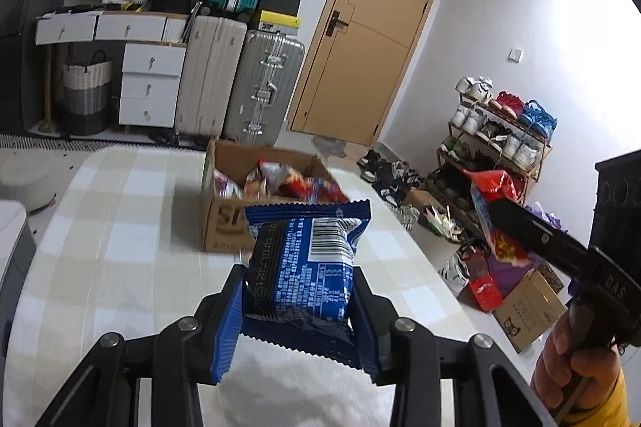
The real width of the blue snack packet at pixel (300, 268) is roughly 5 centimetres.
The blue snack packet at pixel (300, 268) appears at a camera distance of 11 centimetres.
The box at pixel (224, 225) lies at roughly 39 centimetres from the camera.
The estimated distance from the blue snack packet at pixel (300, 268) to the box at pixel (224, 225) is 30 centimetres.
